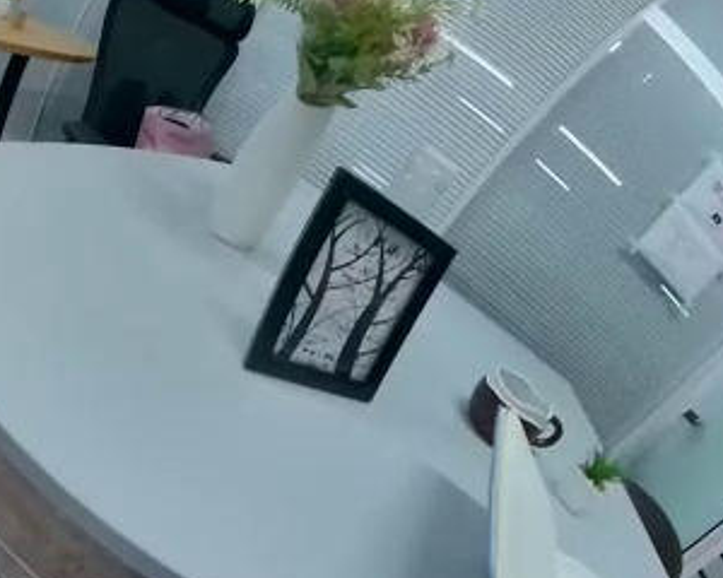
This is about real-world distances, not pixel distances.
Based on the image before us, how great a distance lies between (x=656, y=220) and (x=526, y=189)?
458 mm

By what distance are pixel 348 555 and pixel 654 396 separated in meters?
1.42

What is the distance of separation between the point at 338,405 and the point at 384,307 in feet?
0.29

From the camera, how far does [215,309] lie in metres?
0.33

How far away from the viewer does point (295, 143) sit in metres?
0.42

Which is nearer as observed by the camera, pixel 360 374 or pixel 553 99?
pixel 360 374

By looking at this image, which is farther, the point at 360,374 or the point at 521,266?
the point at 521,266

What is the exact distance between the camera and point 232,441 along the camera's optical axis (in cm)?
21.2

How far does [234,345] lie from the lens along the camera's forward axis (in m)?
0.30

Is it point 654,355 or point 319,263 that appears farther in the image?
point 654,355

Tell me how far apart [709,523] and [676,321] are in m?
1.25

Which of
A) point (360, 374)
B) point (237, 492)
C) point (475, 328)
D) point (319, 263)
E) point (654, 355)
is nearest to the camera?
point (237, 492)

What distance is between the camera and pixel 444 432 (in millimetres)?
337

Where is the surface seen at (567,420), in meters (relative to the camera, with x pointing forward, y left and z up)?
(0.614, -0.406, -0.250)

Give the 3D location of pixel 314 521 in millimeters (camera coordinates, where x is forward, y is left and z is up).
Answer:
(183, 35, -125)

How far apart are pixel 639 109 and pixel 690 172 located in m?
0.27

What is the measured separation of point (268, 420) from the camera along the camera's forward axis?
0.24 m

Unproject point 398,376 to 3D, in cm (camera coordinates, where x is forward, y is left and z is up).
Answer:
(39.2, -3.8, -9.3)

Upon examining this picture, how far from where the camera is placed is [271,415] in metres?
0.25

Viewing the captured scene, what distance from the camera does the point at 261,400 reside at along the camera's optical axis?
0.26 m

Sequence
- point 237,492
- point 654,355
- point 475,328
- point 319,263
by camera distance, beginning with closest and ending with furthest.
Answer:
point 237,492
point 319,263
point 475,328
point 654,355

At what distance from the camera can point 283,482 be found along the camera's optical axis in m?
0.20

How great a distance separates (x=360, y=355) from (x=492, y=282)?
99.4cm
